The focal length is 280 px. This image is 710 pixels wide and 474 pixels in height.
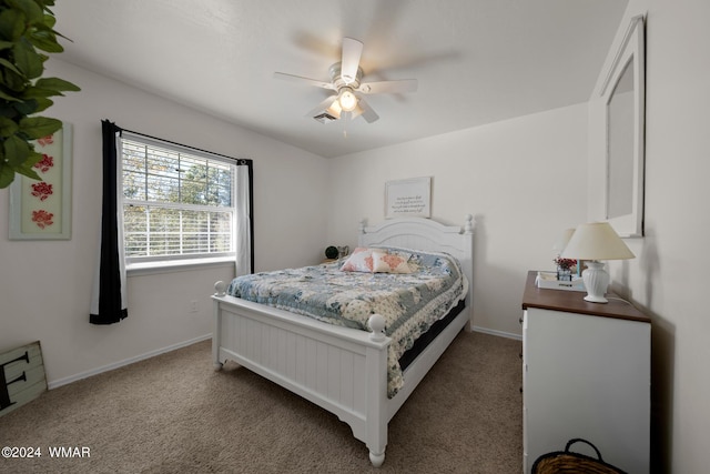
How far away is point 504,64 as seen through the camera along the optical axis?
6.59 feet

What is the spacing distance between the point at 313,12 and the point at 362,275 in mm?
1985

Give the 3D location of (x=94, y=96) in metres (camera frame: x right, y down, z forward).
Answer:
(-2.01, -1.09, 2.14)

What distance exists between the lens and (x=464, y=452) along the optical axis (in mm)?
1446

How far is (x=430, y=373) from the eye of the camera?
220cm

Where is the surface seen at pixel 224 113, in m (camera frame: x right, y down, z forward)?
(-1.33, -1.26, 2.83)

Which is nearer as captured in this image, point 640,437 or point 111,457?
point 640,437

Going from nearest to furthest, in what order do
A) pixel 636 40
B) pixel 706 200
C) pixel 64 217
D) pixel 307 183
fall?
pixel 706 200 < pixel 636 40 < pixel 64 217 < pixel 307 183

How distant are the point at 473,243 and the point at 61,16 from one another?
361 cm

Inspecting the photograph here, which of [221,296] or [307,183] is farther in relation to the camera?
[307,183]

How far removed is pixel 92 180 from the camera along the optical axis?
2.15 m

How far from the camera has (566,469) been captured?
41.5 inches

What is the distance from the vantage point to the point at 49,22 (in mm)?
396

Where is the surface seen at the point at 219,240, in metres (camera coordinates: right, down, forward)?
(-1.53, 0.04, 3.11)

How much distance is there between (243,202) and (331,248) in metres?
1.39

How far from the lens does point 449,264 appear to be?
113 inches

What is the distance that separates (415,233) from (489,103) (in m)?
1.56

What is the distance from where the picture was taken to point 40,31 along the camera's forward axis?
1.28ft

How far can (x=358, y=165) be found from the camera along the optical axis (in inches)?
160

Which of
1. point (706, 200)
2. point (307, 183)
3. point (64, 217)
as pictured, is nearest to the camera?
point (706, 200)

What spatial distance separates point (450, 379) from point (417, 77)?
2.35 meters

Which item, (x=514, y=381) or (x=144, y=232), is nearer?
(x=514, y=381)

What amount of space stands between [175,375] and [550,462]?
2405 millimetres
